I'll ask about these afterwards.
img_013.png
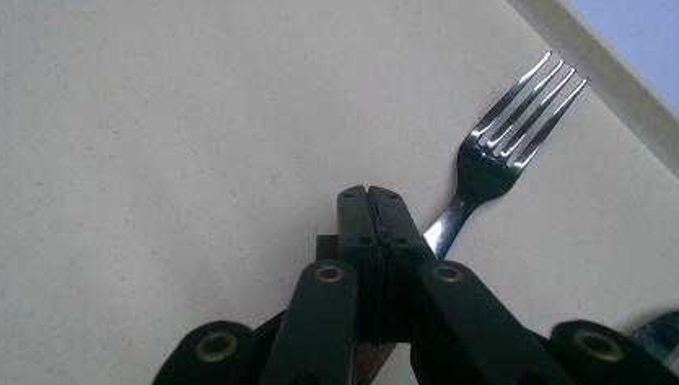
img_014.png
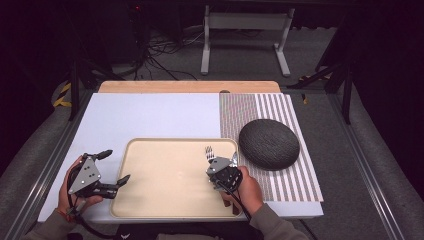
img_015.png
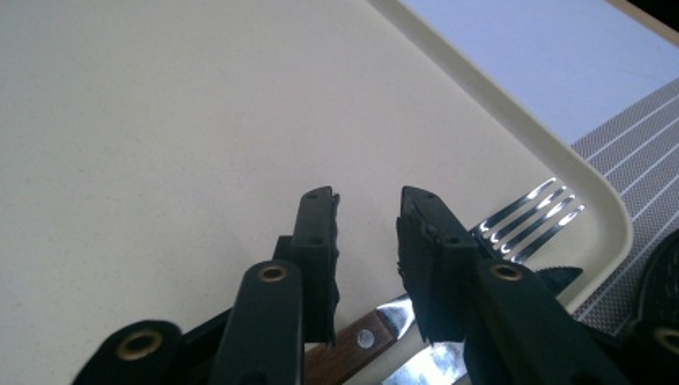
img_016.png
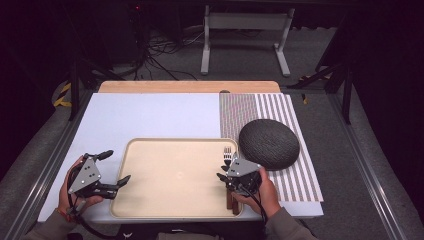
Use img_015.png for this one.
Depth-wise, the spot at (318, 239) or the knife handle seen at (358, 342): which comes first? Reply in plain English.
Weighing the spot at (318, 239) against the knife handle seen at (358, 342) for camera distance, the nearer is the spot at (318, 239).

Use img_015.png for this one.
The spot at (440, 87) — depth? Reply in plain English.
Looking through the camera, the spot at (440, 87) is about 21.7 centimetres away.

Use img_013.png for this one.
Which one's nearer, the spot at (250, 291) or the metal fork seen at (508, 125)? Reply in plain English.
Comparing the spot at (250, 291) with the metal fork seen at (508, 125), the nearer to the camera is the spot at (250, 291).

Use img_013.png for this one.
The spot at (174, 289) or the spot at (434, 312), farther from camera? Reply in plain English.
When the spot at (174, 289) and the spot at (434, 312) are compared by camera distance, the farther is the spot at (174, 289).

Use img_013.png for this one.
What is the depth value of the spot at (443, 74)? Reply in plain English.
From the lens, the spot at (443, 74) is about 14.6 centimetres away.

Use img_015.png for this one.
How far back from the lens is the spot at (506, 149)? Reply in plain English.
The camera is separated from the spot at (506, 149) by 19.7 centimetres.

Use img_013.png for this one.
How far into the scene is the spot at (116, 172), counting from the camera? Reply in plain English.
The distance between the lens and the spot at (116, 172) is 10.7 centimetres.

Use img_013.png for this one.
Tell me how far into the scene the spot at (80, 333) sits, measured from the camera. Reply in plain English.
The spot at (80, 333) lies at roughly 9.0 centimetres from the camera.

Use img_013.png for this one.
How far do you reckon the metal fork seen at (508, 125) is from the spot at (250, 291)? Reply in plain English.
Taking depth into account, the metal fork seen at (508, 125) and the spot at (250, 291) are 11.5 centimetres apart.

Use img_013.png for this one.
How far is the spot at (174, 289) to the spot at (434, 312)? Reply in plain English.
From the spot at (174, 289) to the spot at (434, 312) it is 7.2 centimetres.

